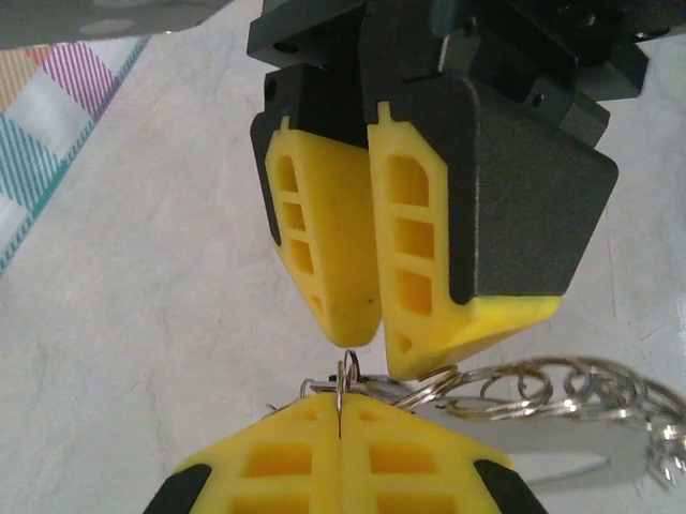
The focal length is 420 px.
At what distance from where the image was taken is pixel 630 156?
1.039 ft

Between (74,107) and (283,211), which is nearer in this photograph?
(283,211)

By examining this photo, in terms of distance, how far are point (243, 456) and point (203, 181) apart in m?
0.428

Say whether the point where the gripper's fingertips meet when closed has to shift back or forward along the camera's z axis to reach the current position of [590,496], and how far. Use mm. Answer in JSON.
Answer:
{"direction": "forward", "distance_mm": 132}

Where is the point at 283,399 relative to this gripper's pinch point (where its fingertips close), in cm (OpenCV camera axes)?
(-3.9, 6.8, 21.2)

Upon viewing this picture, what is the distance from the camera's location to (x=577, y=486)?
0.748 ft

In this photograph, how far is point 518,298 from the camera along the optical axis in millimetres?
80

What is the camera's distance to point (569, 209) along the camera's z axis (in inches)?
3.33

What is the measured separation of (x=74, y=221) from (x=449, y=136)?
1.769 ft

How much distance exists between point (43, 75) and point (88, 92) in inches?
2.58

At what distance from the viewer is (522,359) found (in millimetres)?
269

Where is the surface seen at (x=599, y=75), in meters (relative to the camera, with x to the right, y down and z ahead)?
(0.058, -0.040, 0.091)

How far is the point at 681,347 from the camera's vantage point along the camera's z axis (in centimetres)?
24.6

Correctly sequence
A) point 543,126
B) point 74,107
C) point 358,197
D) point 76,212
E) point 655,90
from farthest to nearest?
point 74,107 → point 76,212 → point 655,90 → point 358,197 → point 543,126

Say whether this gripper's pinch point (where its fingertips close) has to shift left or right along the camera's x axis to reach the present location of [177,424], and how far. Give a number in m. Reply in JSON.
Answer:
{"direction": "left", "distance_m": 0.123}

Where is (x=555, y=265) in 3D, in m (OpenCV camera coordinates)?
(0.045, 0.001, 0.086)

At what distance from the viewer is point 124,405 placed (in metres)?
0.344

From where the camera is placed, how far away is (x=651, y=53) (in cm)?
35.9

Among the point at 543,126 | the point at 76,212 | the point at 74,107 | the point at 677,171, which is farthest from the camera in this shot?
the point at 74,107

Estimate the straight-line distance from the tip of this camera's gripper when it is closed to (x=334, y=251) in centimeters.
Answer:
4.3

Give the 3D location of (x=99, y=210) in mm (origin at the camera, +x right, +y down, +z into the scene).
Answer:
(-279, -56, 490)

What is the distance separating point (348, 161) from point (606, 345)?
23.3 cm

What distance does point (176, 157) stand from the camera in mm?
494

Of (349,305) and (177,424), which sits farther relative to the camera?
(177,424)

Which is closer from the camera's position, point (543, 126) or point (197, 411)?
point (543, 126)

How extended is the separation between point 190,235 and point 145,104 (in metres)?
0.276

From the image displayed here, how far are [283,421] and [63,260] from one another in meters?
0.486
